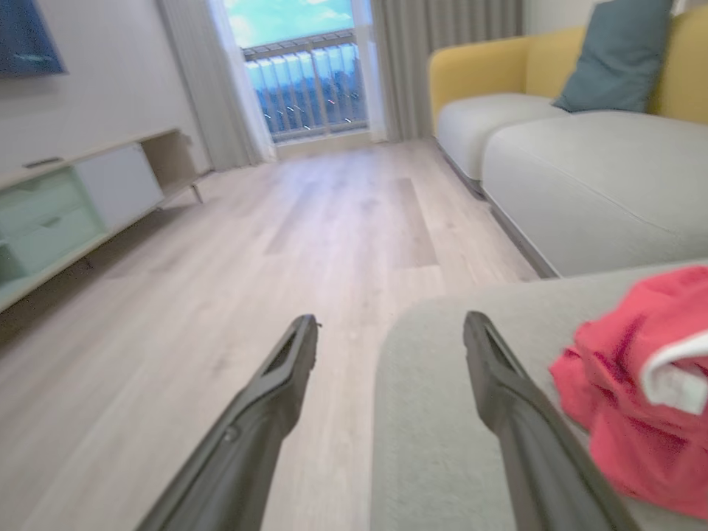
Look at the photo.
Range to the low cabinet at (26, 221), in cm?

139.1 cm

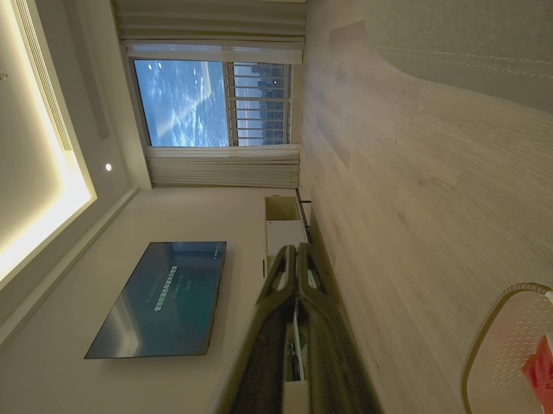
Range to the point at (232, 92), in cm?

376.2 cm

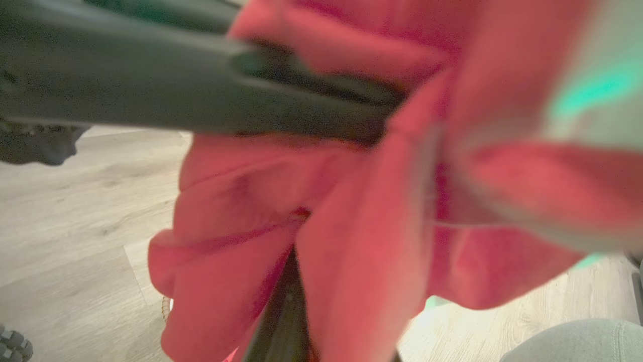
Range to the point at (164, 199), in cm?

71.9 cm

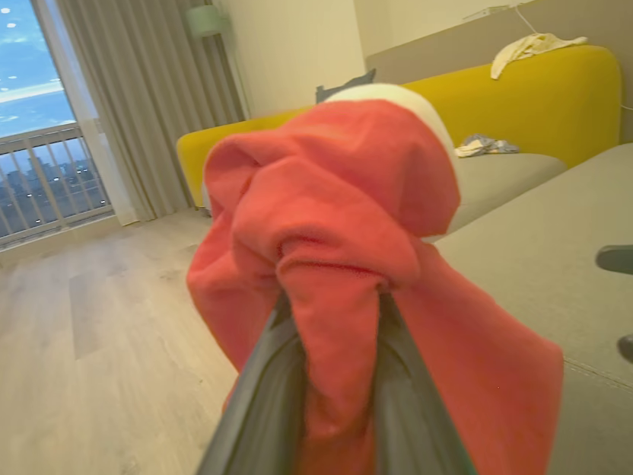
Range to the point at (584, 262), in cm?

48.2 cm

